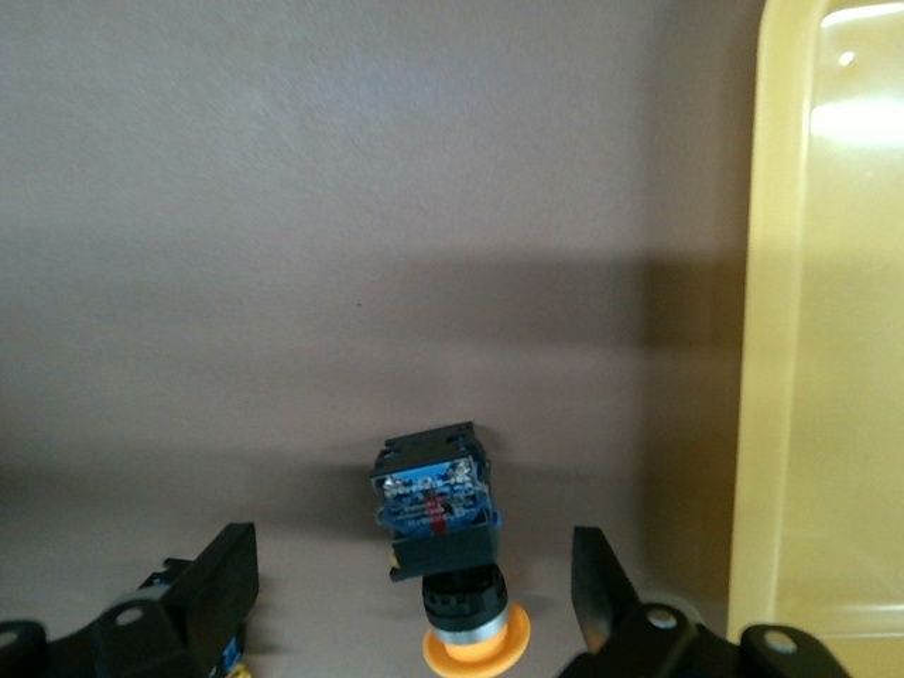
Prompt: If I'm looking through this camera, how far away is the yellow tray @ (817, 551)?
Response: approx. 197 mm

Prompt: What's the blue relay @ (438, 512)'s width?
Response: approx. 36 mm

